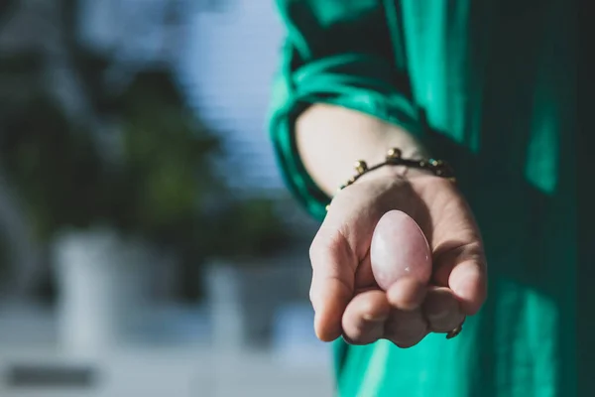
the white planter at pixel <98, 289> distance from viewpoint: 201.0 cm
point <534, 190> distance from viewpoint: 74.8 cm
the beaded bracelet distance from viewpoint: 68.7 cm
the pink quartz egg distance from viewpoint: 60.0 cm
point <195, 178> distance from viewpoint: 204.4 cm
point <164, 271> distance from viewpoint: 227.0 cm
